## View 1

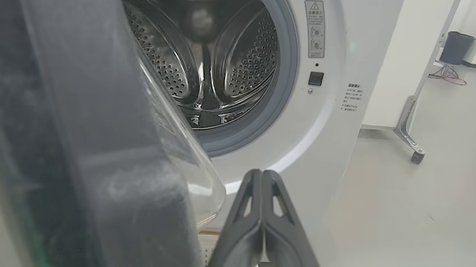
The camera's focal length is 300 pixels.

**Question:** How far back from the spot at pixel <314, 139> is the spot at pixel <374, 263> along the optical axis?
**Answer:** 22.4 cm

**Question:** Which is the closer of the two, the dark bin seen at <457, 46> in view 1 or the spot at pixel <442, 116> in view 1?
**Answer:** The spot at pixel <442, 116> in view 1

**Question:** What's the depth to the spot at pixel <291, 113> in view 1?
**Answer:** 50.6 cm

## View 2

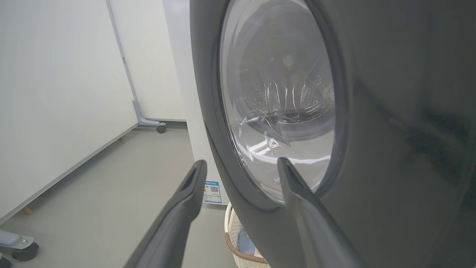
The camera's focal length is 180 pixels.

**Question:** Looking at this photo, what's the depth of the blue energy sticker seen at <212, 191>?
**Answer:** 65.2 cm

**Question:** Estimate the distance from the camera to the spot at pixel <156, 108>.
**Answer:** 124.1 cm

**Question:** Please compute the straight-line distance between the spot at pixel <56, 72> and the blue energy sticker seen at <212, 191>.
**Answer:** 83.5 cm

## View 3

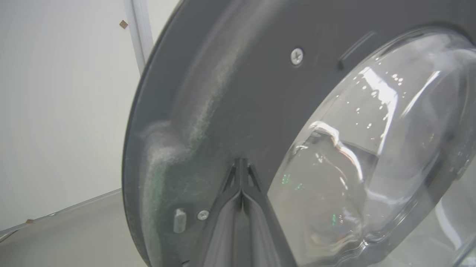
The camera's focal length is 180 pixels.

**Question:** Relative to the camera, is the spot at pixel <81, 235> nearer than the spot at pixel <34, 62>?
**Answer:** No

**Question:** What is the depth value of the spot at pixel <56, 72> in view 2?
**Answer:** 74.6 cm

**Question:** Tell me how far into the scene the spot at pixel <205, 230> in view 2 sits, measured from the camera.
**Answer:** 62.3 cm

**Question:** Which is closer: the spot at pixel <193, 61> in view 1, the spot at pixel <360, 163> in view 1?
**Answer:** The spot at pixel <193, 61> in view 1

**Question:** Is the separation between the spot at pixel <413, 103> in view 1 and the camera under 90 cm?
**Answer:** No

